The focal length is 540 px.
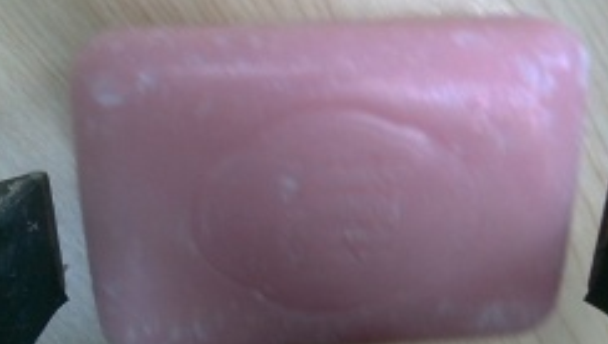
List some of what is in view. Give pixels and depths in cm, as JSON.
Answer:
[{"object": "pink soap bar", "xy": [330, 180], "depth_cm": 7.5}]

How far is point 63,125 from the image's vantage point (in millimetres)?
102

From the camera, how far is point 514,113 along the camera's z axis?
0.237 ft

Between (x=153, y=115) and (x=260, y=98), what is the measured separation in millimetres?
14

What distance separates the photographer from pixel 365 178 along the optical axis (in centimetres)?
7.6

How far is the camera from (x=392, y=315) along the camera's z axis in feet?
0.27

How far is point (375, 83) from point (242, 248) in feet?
0.10

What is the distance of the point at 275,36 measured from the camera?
7.4 cm

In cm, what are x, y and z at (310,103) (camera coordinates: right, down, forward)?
(0.1, -0.9, 7.2)

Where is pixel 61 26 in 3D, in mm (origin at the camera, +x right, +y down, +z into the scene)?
(-44, -26, 97)

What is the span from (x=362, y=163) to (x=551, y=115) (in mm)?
25

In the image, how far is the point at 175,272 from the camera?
79 millimetres

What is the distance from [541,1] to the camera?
0.10 meters

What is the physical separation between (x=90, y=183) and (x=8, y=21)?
1.84 inches

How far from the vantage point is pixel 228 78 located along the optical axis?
71mm
